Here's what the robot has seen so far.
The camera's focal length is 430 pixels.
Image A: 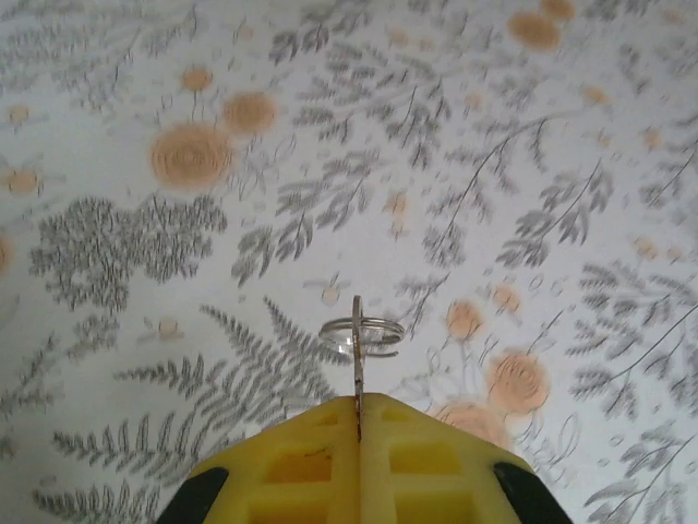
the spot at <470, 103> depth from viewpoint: 11 in
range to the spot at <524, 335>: 8 in
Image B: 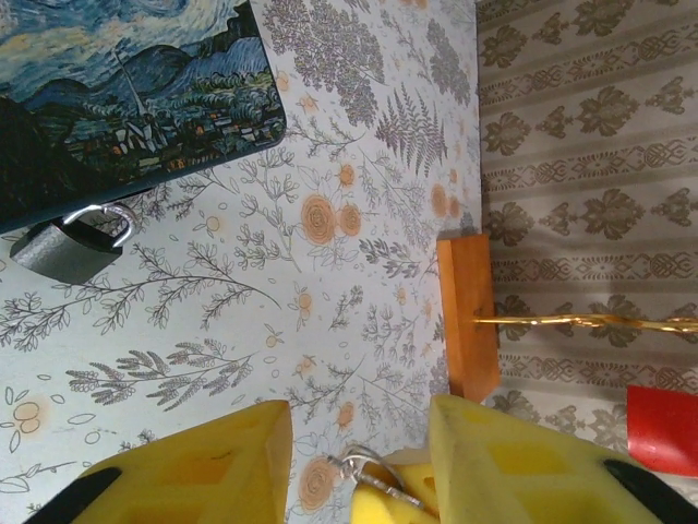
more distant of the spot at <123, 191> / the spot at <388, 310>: The spot at <388, 310>
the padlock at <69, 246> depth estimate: 7 in
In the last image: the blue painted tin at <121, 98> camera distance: 6 in
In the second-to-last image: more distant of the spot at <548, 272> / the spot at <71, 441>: The spot at <548, 272>
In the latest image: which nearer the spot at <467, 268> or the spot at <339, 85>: The spot at <339, 85>
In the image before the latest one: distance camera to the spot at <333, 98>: 10 in
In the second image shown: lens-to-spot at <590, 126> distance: 23 in
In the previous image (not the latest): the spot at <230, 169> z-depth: 9 in
